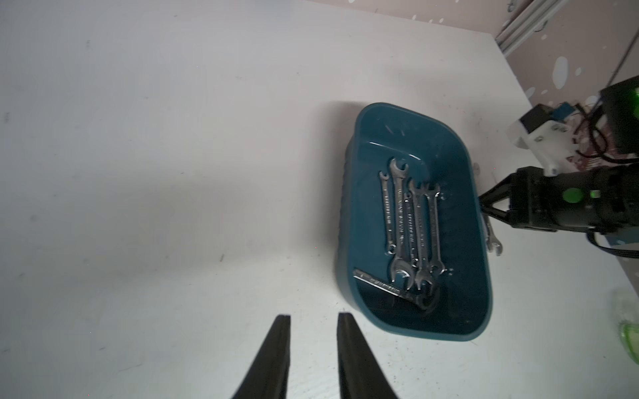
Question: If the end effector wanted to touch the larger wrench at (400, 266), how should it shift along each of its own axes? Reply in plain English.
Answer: Shift 10.4 cm right, 11.2 cm down and 14.9 cm forward.

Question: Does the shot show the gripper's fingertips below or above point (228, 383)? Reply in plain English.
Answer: In the shot, the gripper's fingertips are above point (228, 383).

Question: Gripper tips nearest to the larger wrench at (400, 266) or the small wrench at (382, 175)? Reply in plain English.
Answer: The larger wrench is the nearer one.

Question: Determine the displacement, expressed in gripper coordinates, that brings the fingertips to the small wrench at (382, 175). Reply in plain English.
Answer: In the end effector's own frame, reaching the small wrench at (382, 175) takes a move of 9.6 cm right, 3.3 cm down and 23.9 cm forward.

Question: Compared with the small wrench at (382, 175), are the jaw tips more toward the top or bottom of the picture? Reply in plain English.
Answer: The jaw tips are nearer the bottom of the picture than the small wrench at (382, 175).

